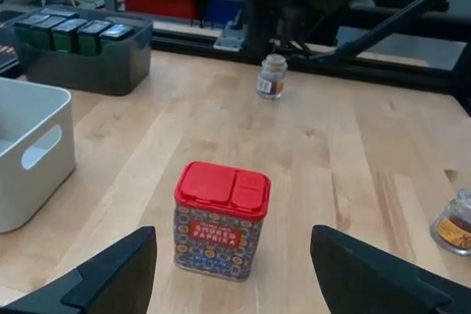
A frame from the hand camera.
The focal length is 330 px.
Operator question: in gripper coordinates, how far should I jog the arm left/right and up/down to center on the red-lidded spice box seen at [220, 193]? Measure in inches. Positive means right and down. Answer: [0.2, 1.1]
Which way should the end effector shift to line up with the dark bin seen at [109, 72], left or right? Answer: left
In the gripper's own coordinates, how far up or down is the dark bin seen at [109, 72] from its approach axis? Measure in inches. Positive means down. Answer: -1.9
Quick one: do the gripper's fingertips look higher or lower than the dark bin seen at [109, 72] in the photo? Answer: lower
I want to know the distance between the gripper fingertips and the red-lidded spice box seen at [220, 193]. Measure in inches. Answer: 4.7
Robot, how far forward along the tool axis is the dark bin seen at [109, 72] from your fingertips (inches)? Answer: 15.9
